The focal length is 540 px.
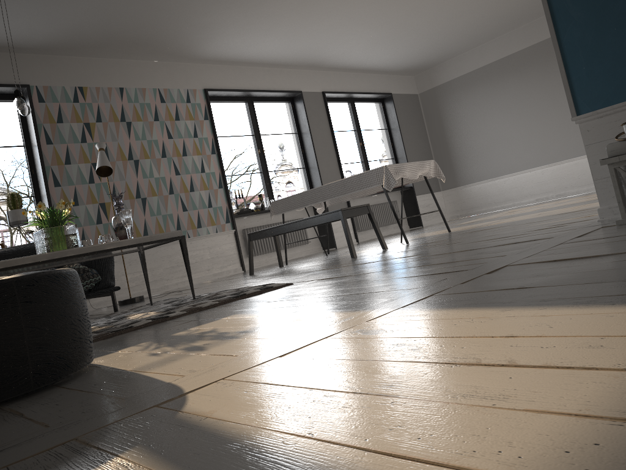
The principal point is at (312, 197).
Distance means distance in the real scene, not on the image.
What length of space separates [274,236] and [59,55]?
3321 mm

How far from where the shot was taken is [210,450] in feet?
2.50

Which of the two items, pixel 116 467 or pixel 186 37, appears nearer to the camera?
pixel 116 467

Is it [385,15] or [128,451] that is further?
[385,15]

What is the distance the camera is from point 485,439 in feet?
1.98

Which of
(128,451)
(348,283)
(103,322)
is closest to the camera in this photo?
(128,451)

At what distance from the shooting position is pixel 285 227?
18.1 ft

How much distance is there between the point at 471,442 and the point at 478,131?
394 inches

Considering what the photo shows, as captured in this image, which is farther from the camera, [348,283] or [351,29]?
[351,29]

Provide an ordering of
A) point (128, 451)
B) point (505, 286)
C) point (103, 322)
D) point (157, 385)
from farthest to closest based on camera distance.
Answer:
1. point (103, 322)
2. point (505, 286)
3. point (157, 385)
4. point (128, 451)

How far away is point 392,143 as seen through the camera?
1044cm

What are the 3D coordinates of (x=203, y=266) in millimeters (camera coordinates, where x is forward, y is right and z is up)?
(7079, -1428, -896)

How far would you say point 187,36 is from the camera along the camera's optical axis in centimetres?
666

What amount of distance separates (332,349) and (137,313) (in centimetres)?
271

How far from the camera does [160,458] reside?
2.54ft

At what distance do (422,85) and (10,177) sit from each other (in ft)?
103

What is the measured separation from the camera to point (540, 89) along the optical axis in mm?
9142

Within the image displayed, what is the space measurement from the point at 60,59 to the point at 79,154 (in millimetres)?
1159

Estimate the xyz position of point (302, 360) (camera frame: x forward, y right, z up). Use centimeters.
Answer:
(121, -2, -36)

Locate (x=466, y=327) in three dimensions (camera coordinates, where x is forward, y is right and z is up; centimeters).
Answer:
(117, 33, -28)

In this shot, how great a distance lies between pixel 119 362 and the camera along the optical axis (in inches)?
69.7

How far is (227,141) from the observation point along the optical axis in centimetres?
4538

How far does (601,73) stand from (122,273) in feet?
17.6
